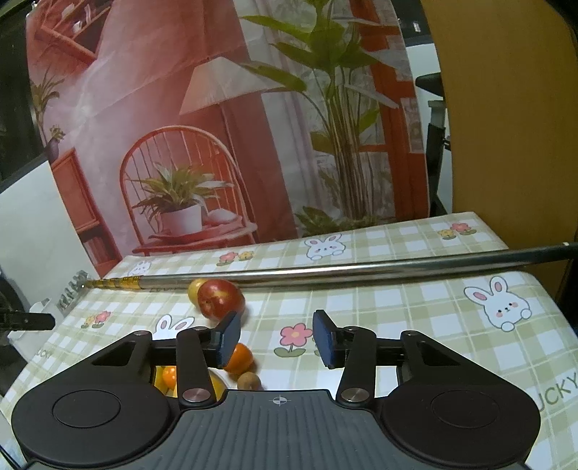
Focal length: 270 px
Q1. the camera and the spot at pixel (166, 35) less than 100 centimetres apart?
A1. Yes.

Q2. the camera and the small brown fruit at (248, 380) less than 13 centimetres apart?
A2. No.

Q3. the camera and the spot at pixel (212, 188) less than 57 centimetres apart?
A3. No.

Q4. the camera and the spot at pixel (491, 351) less than 40 centimetres apart?
A4. Yes.

Q5. the camera and the spot at pixel (300, 147) less than 38 centimetres apart?
A5. No.

Q6. the camera and the spot at pixel (199, 319) less than 19 centimetres apart?
A6. No.

Q7. How far does the spot at pixel (146, 70) lie from the point of view of this shot (centimetres)?
A7. Around 57.8 centimetres.

